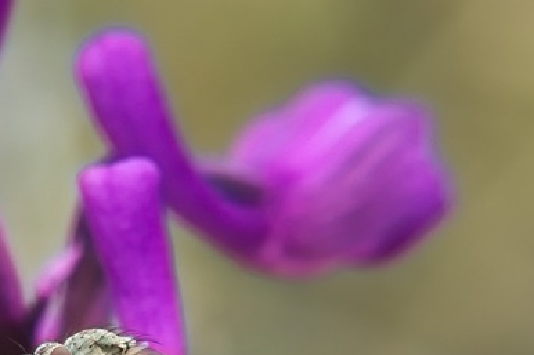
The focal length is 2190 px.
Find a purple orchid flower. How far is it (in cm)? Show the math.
Pixel: (280, 169)
Endpoints: (89, 102), (440, 218)
Apparent span = sqrt((440 - 89)^2 + (218 - 102)^2) = 370 px
True span: about 1.5 cm
Distance from the camera = focal length * true span / apparent span = 2190 * 1.5 / 370 = 8.9 cm
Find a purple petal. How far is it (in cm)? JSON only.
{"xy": [136, 258], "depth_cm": 7.5}
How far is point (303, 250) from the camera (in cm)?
8.7
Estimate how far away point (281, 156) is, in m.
0.089
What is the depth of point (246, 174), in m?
0.089
